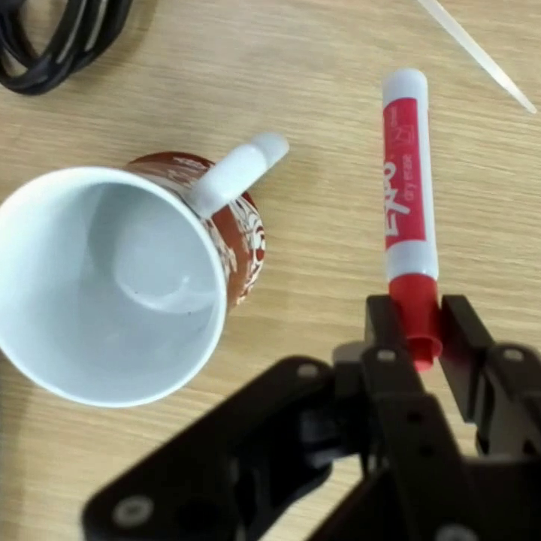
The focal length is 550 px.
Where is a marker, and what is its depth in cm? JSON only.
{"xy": [409, 180], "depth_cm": 17.9}
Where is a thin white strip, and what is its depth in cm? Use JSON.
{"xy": [479, 54], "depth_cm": 25.0}
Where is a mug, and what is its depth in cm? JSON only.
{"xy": [116, 285], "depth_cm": 28.7}
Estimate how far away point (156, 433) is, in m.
0.319
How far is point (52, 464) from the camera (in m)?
0.330
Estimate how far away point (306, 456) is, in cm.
12.2
